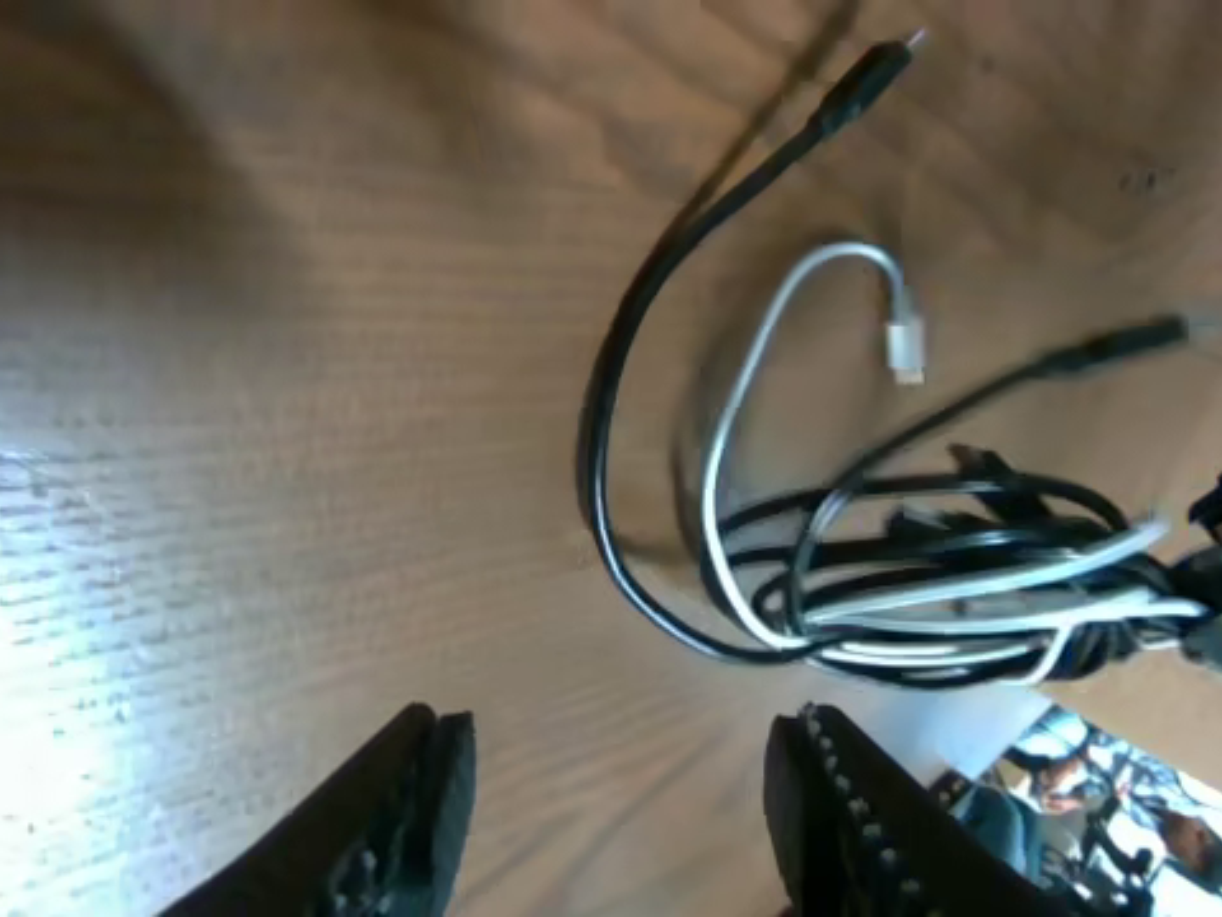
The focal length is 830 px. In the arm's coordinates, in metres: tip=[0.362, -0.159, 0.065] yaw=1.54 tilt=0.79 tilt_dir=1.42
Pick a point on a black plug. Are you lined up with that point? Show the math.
Black plug: pixel (887, 59)
Spot straight below the gripper: (307, 493)
Offset right in the picture ≈ 0.155 m
Offset up in the picture ≈ 0.060 m
Picture right, in the arm's axes = (cos(yaw), sin(yaw)) = (cos(1.54), sin(1.54)) = (0.031, 1.000)
Picture up, in the arm's axes = (-sin(yaw), cos(yaw)) = (-1.000, 0.031)
Move = offset right × picture right + offset up × picture up = 0.155 × (0.031, 1.000) + 0.060 × (-1.000, 0.031) = (-0.055, 0.157) m
Target = tip + move = (0.362, -0.159) + (-0.055, 0.157) = (0.307, -0.002) m
Length of the move = √((-0.055)² + 0.157²) = 0.166 m
Lined up (within 0.02 m)? 0.166 ≥ 0.02, so no
